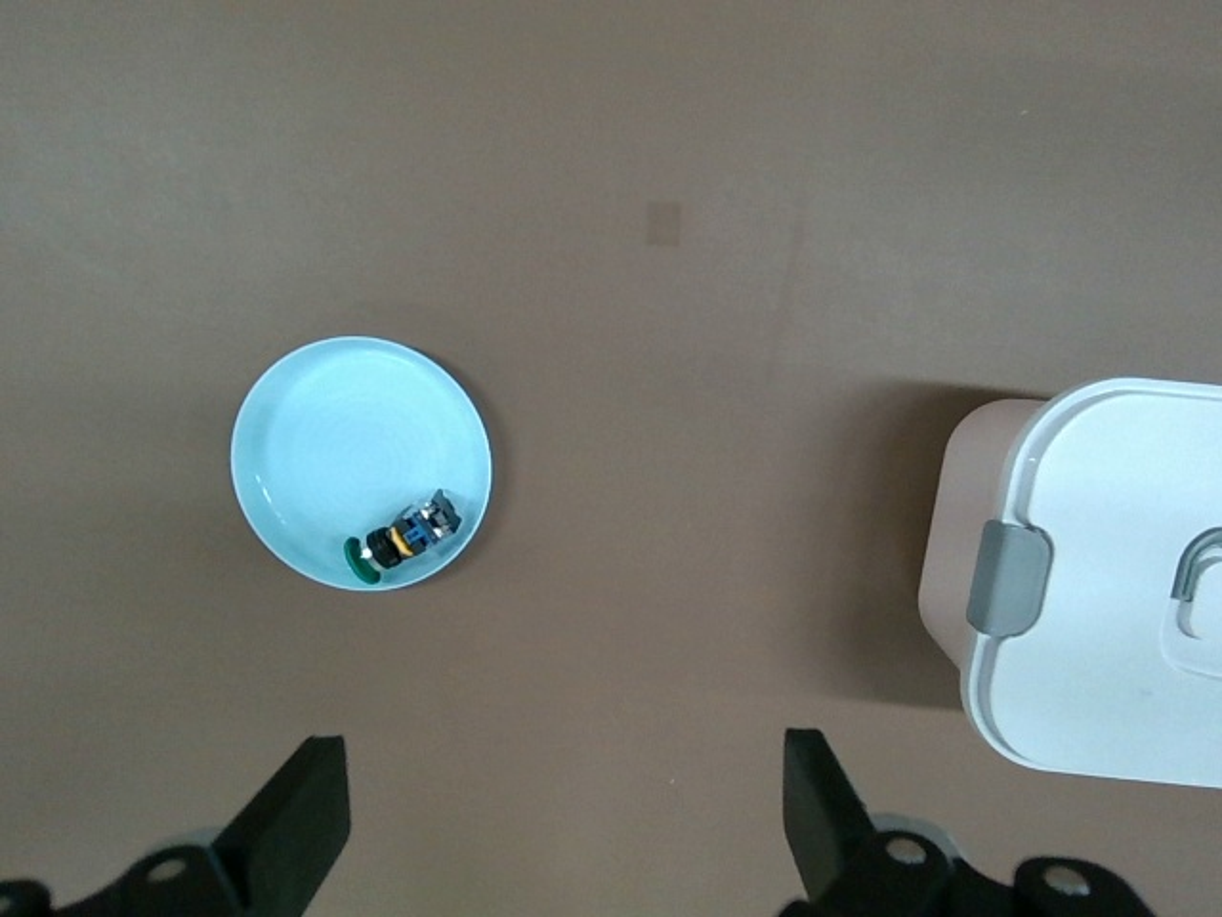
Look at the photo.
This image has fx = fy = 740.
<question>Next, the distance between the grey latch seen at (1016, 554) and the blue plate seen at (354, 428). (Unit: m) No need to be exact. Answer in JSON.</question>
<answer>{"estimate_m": 0.44}</answer>
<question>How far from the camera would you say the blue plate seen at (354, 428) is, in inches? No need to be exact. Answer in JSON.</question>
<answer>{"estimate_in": 21}</answer>
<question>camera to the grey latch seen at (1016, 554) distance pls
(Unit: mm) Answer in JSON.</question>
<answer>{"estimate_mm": 404}</answer>
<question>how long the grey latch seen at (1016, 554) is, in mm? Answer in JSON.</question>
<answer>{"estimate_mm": 63}</answer>
